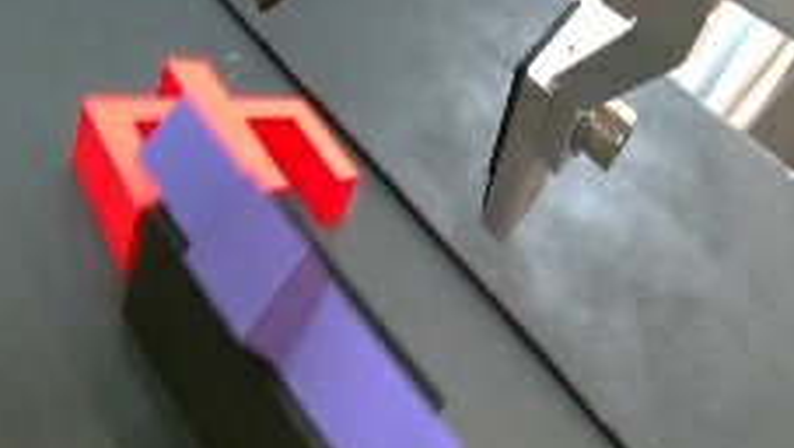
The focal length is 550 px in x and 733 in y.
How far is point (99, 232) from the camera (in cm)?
27.1
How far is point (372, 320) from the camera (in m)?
0.264
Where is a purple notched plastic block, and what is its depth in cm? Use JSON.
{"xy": [260, 271], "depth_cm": 17.3}
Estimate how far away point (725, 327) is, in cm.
36.5
